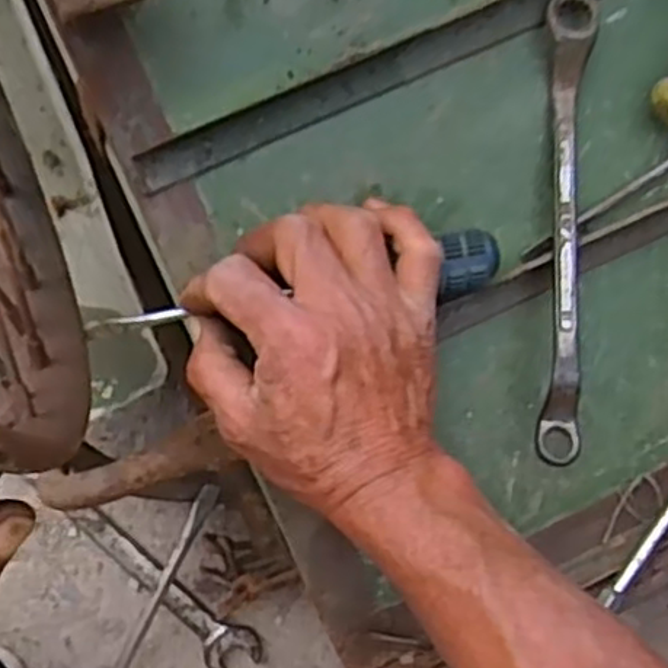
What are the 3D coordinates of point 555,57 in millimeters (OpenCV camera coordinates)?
(108, -135, 442)

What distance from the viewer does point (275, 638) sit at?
703 mm

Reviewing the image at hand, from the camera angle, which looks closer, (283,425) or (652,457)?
(283,425)

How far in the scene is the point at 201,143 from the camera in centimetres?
42.0

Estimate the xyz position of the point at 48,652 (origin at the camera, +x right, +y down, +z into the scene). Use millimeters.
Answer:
(-217, 243, 691)

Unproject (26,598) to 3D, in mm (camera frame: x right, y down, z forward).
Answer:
(-236, 204, 700)

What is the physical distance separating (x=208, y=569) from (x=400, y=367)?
37.2cm

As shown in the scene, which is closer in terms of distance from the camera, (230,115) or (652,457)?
(230,115)

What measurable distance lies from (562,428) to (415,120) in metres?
0.165

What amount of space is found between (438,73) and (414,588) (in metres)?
0.244

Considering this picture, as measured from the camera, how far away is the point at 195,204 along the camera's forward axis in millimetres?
424

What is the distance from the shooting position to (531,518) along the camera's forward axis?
465 millimetres

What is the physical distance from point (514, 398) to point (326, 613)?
0.475 ft

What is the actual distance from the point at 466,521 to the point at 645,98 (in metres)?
0.243

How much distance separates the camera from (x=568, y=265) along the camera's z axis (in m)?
0.428

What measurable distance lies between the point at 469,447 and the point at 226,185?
0.575 ft

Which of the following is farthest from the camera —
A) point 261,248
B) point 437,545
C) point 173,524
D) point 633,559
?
point 173,524

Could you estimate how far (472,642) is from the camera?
1.067 ft

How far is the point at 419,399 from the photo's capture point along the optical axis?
39.6cm

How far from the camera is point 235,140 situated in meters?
0.423

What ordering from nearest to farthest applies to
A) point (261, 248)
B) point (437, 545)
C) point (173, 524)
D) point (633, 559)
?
point (437, 545), point (261, 248), point (633, 559), point (173, 524)

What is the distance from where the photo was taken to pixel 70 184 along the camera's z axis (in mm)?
635

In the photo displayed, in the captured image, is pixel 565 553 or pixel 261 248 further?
pixel 565 553
